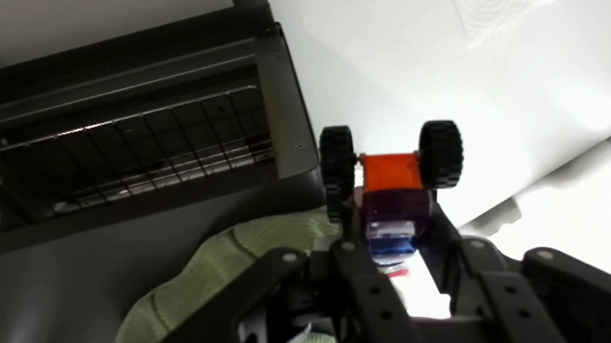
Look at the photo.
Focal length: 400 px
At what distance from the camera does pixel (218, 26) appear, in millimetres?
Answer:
Roughly 345 millimetres.
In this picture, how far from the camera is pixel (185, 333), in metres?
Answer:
The depth is 0.089 metres.
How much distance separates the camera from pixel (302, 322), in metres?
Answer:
Approximately 0.119 metres.
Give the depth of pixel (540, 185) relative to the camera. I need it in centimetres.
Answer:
I'd say 58.5 centimetres.
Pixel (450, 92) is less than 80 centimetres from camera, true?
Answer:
yes
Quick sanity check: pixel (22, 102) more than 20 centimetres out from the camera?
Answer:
yes
